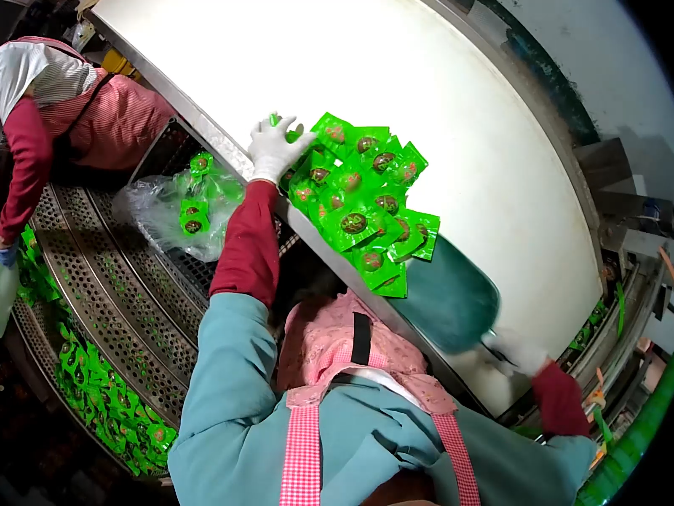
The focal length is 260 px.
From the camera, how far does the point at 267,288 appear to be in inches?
15.38

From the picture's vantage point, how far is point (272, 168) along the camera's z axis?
0.422 m

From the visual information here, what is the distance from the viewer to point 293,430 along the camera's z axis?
0.197 meters

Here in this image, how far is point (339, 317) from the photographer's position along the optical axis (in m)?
0.639

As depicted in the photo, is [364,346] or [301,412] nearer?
[301,412]

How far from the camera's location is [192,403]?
203 millimetres

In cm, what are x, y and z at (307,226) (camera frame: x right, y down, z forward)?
(-5.7, -5.0, 49.1)

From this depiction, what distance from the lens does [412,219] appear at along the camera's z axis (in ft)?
1.736

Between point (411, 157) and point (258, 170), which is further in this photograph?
point (411, 157)

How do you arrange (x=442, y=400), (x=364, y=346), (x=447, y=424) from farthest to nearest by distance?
(x=364, y=346), (x=442, y=400), (x=447, y=424)

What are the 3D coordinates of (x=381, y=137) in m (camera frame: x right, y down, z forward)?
(0.096, -0.236, 0.491)

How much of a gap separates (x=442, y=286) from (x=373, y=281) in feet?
0.503

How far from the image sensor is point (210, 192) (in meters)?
0.704

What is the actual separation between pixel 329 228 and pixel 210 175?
1.444ft

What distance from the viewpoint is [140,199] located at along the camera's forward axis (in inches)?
21.79

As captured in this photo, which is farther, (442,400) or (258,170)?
(258,170)

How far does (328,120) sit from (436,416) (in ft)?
1.722

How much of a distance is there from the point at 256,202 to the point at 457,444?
428mm

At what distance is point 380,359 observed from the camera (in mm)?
406

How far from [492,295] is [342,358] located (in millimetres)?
310

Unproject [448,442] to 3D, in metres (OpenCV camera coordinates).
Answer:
(0.110, 0.174, 0.175)

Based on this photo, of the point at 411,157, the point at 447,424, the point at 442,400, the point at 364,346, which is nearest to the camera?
the point at 447,424

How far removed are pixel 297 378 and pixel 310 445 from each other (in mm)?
252
